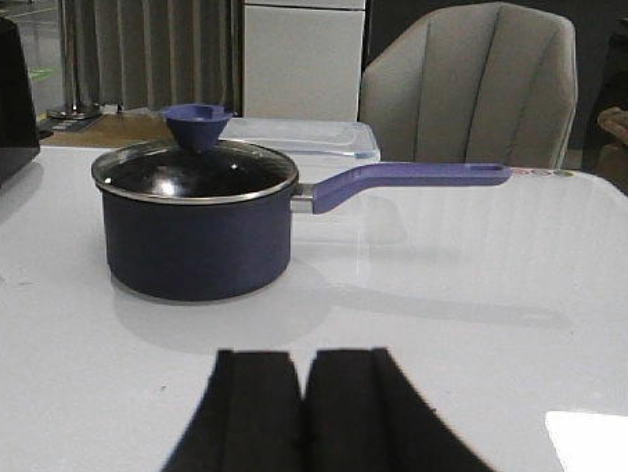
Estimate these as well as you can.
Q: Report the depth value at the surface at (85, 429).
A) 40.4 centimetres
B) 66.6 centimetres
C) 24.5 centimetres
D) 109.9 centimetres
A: A
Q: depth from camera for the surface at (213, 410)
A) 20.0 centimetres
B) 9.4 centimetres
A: B
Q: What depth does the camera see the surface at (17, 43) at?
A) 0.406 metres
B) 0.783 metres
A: B
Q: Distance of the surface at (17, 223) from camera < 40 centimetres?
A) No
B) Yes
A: A
